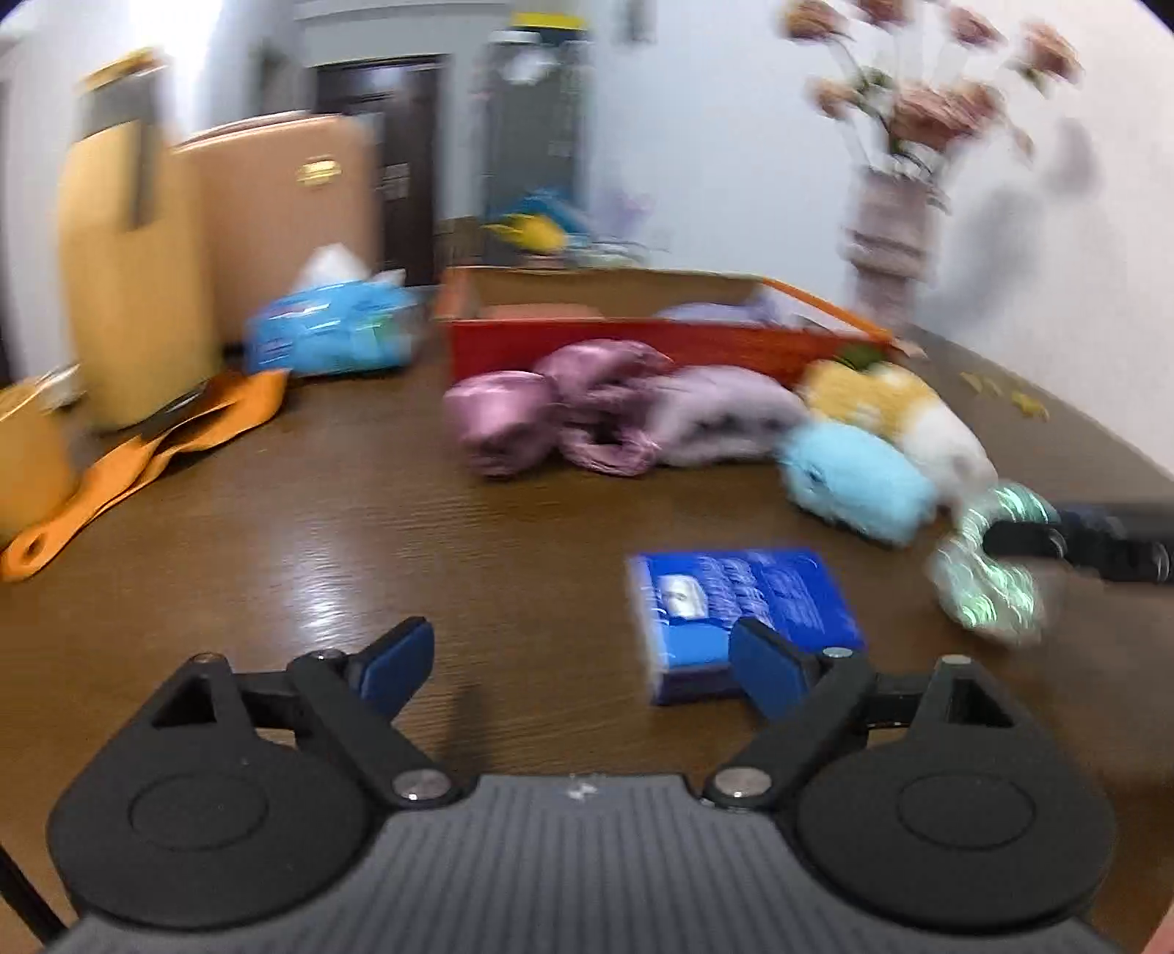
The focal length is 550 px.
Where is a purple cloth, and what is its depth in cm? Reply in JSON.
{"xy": [601, 379], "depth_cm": 28.0}
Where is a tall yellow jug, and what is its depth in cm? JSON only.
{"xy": [152, 243], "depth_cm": 28.3}
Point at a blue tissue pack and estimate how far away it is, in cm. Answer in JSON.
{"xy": [687, 597], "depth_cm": 17.5}
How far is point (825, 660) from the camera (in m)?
0.10
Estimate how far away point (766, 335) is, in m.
0.33
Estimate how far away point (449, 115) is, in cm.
361.8
